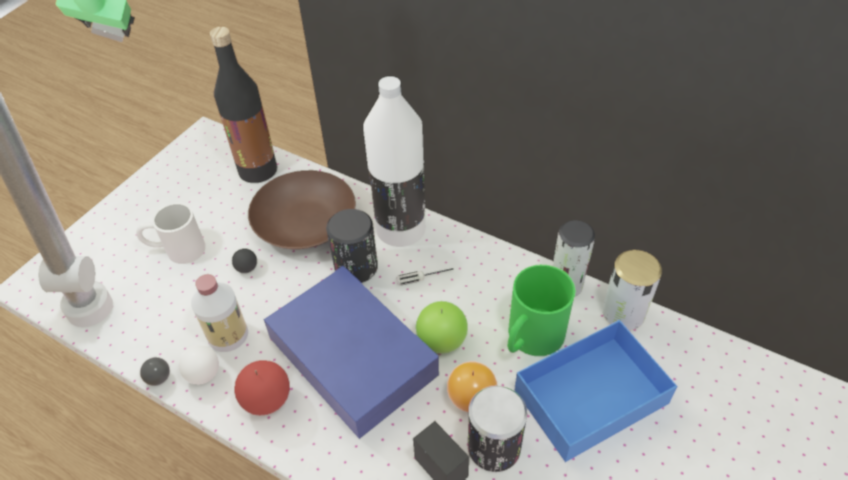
Out of the surface at (333, 76) and the ball at (154, 371), closest to the camera is the ball at (154, 371).
Seen from the camera, the can at (353, 243) lies at a depth of 110.0 cm.
The range from the camera to the mug at (179, 240) is 117.7 cm.
